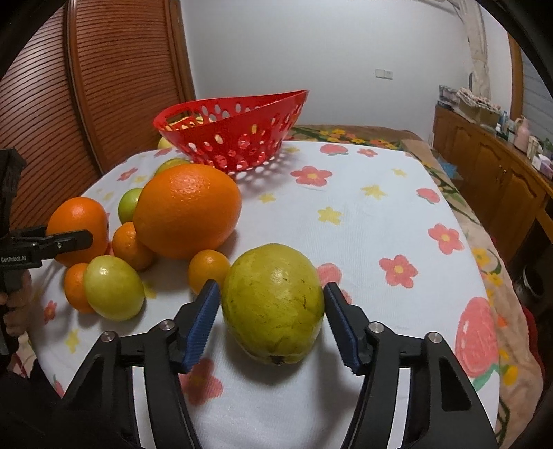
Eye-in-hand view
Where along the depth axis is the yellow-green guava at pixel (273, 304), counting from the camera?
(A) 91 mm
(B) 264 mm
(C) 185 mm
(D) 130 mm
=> A
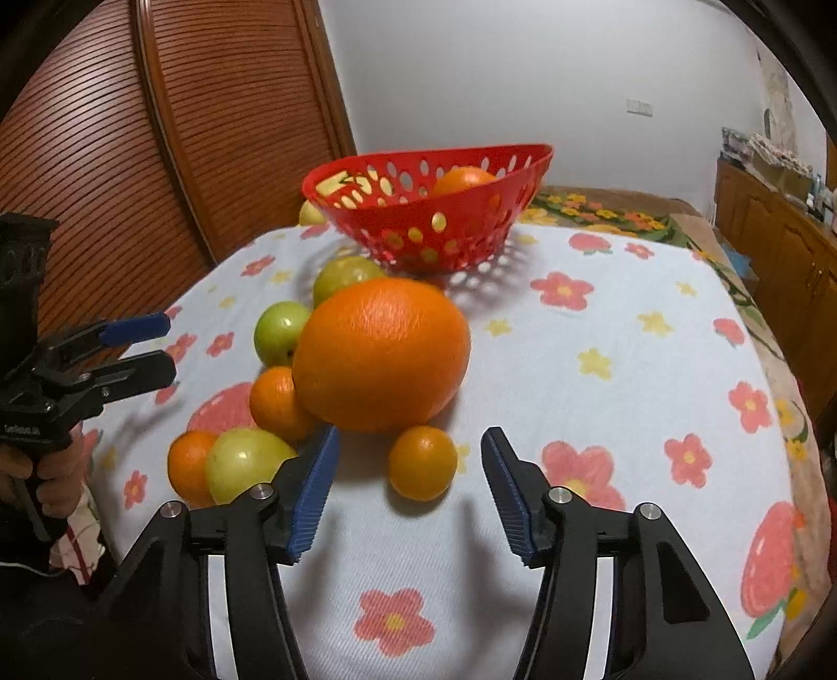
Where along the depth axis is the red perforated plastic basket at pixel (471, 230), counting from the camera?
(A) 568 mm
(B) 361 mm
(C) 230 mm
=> C
